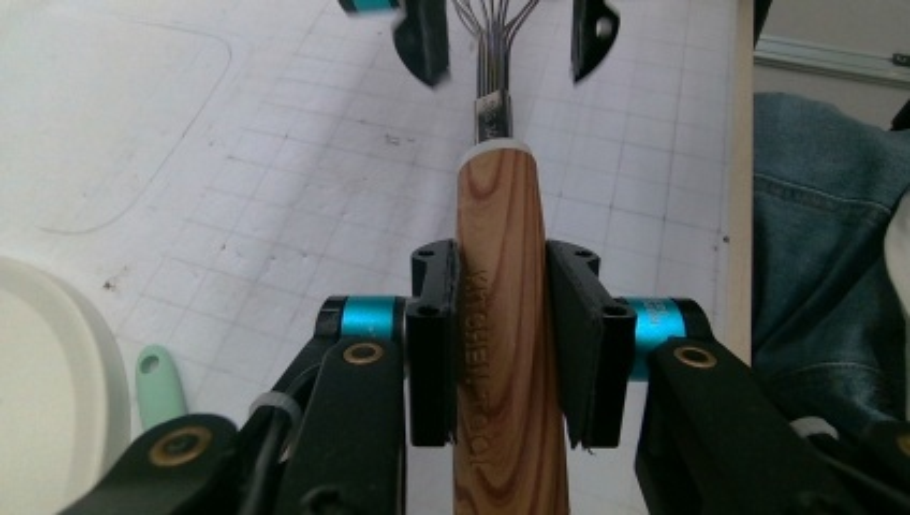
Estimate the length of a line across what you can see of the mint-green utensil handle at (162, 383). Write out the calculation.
Real size ≈ 1.6 cm
Edge pixels: (138, 390), (179, 379)
Apparent size = sqrt((179 - 138)^2 + (390 - 379)^2) = 42 px
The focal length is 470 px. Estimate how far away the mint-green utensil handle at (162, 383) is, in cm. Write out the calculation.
Depth = focal length * real size / apparent size = 470 * 1.6 / 42 = 17.9 cm
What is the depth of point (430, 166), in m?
0.228
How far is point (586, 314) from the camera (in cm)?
7.0
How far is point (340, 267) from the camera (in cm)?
20.5
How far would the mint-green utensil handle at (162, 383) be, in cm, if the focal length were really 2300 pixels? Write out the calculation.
Depth = focal length * real size / apparent size = 2300 * 1.6 / 42 = 87.6 cm
